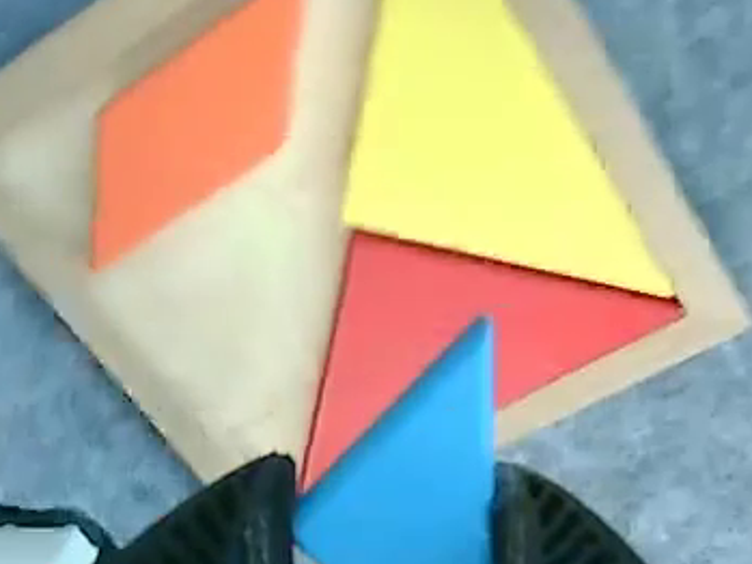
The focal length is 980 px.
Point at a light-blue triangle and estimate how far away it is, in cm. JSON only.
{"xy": [408, 534], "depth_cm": 11.9}
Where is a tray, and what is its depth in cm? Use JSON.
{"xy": [1, 147], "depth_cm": 20.3}
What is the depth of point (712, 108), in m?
0.20
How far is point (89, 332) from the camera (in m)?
0.22
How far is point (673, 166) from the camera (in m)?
0.21
